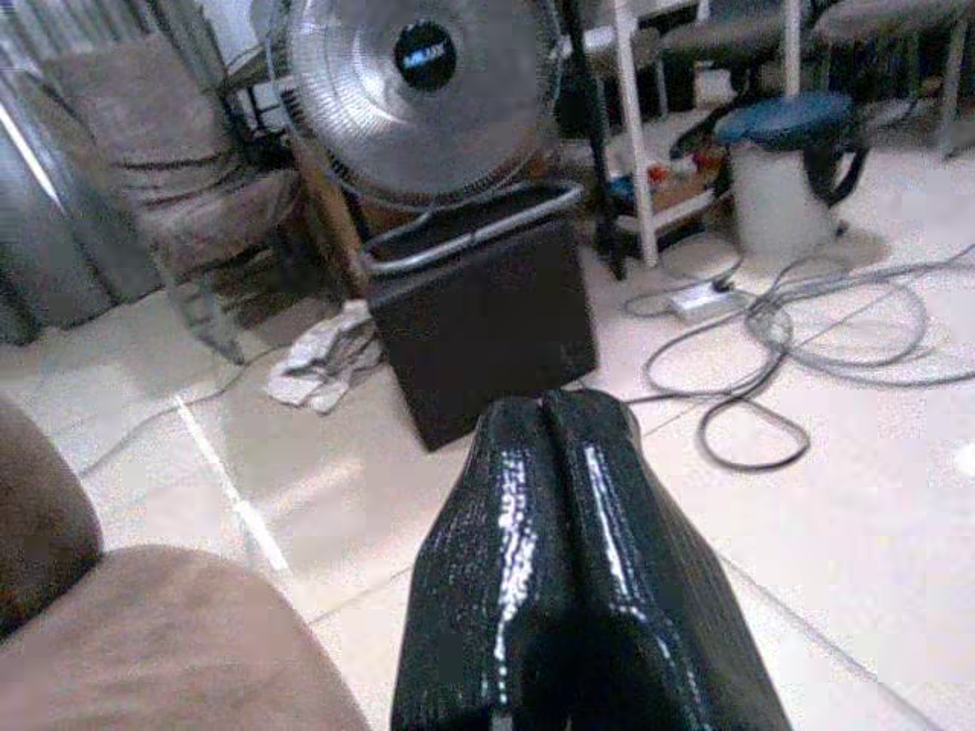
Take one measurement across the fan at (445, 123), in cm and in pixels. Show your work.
Real size ≈ 40.1 cm
Endpoints: (302, 141), (551, 110)
Size in pixels = √((551 − 302)² + (141 − 110)²) = 251 px
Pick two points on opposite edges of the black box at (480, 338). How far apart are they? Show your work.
Real size ≈ 35.5 cm
Endpoints: (394, 368), (587, 301)
Size in pixels = √((587 − 394)² + (368 − 301)²) = 204 px
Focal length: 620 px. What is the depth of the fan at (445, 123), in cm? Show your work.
Depth = focal length × real size / size in pixels = 620 × 40.1 / 251 = 99.1 cm
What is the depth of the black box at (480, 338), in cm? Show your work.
Depth = focal length × real size / size in pixels = 620 × 35.5 / 204 = 107.9 cm
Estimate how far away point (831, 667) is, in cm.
62.3
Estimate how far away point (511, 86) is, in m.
0.975
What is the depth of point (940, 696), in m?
0.580
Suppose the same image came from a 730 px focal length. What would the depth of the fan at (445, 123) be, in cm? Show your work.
Depth = focal length × real size / size in pixels = 730 × 40.1 / 251 = 116.6 cm
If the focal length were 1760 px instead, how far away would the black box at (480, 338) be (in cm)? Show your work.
Depth = focal length × real size / size in pixels = 1760 × 35.5 / 204 = 306.3 cm
